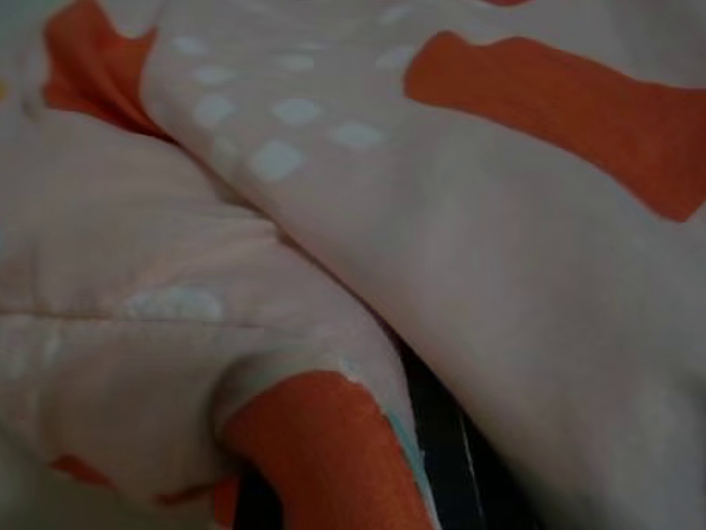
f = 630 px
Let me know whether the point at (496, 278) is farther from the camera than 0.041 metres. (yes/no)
Yes.
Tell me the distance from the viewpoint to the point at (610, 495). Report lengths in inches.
2.5 inches.
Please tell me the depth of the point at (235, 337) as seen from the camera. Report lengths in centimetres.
7.1 centimetres.
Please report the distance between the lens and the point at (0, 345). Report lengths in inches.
3.8 inches.
